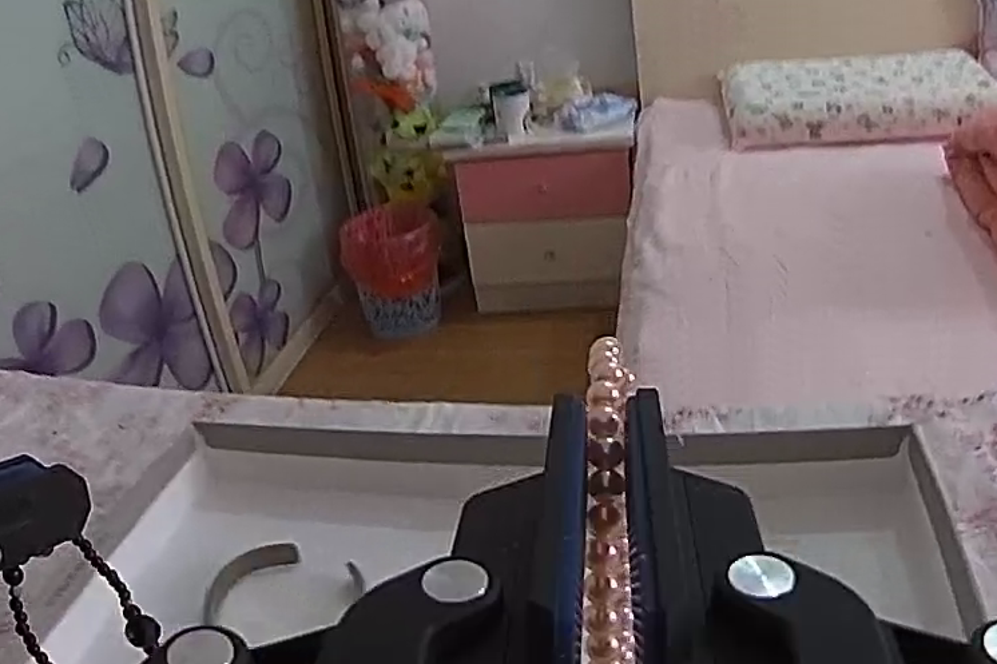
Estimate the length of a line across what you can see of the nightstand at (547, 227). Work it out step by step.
Real span ≈ 44.9 cm
Edge pixels: (537, 135), (557, 308)
Span in pixels = √((557 - 537)² + (308 - 135)²) = 174 px
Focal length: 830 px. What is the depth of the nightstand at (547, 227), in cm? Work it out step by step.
Distance = focal length × real span / span in pixels = 830 × 44.9 / 174 = 214.2 cm
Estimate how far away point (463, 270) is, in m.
2.220
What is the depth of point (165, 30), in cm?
149.4
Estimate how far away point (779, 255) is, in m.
1.273
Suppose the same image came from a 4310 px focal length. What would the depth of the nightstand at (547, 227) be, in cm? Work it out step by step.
Distance = focal length × real span / span in pixels = 4310 × 44.9 / 174 = 1112.2 cm
